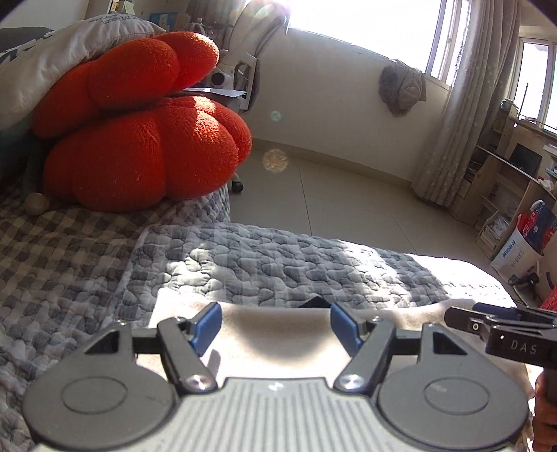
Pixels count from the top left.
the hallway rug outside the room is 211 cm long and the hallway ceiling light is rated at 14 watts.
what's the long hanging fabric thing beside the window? a curtain
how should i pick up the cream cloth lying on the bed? pinch a fold or edge of it gently and lift slowly so it doesn't snag the bedding.
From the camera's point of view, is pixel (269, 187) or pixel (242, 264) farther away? pixel (269, 187)
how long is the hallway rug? the hallway rug is 211 cm long.
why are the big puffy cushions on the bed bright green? they're not green, the big puffy cushions are red.
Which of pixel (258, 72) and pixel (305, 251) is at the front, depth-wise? pixel (305, 251)
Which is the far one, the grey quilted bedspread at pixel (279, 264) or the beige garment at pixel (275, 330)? the grey quilted bedspread
